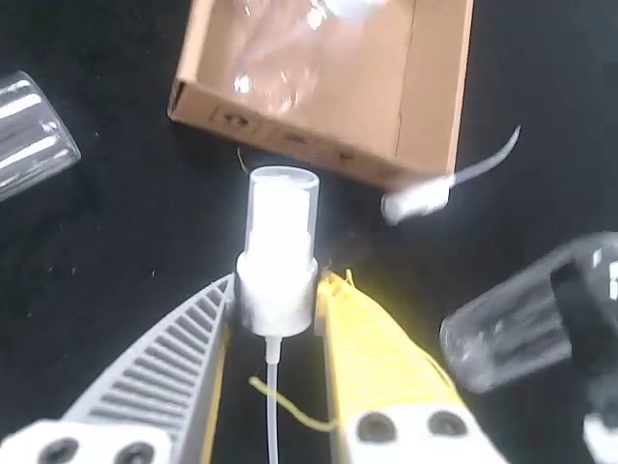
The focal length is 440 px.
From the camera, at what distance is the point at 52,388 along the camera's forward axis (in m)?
0.21

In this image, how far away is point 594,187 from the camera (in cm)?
39.6

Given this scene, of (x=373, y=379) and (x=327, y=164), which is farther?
(x=327, y=164)

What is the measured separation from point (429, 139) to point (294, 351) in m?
0.15

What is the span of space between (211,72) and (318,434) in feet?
0.72

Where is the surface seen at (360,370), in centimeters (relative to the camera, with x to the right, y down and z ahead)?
(1.3, 3.0, 9.2)

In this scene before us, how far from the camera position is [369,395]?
8.5 cm

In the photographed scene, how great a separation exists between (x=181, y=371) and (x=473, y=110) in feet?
1.06

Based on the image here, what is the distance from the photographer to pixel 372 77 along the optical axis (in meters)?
0.30

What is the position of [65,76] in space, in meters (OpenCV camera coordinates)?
(-0.120, -0.077, 0.226)

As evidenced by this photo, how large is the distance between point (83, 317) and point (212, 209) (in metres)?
0.09

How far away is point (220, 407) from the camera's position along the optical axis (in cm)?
23.6

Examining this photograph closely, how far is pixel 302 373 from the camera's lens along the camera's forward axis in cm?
25.7

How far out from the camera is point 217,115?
0.22 meters

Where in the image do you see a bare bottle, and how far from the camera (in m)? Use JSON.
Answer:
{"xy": [30, 126], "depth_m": 0.214}

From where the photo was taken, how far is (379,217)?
0.963ft

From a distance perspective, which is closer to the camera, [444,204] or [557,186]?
[444,204]

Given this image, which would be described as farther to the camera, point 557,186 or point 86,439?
point 557,186
